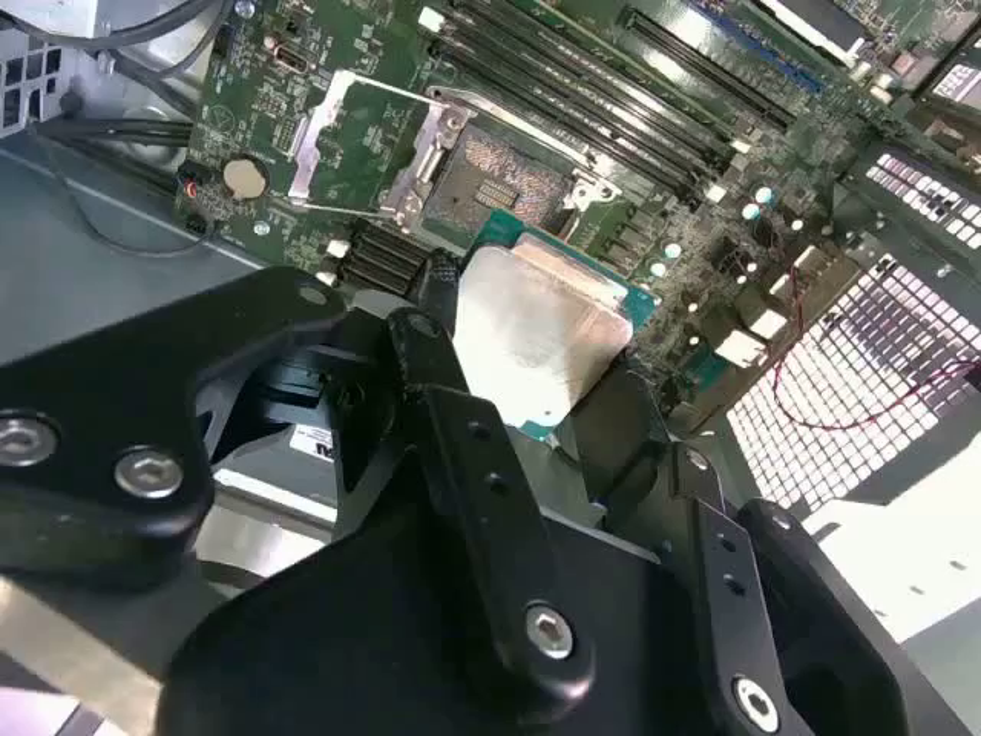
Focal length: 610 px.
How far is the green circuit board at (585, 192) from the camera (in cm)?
29.4
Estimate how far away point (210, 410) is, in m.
0.079
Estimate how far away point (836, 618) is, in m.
0.095
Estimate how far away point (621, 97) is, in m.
0.274
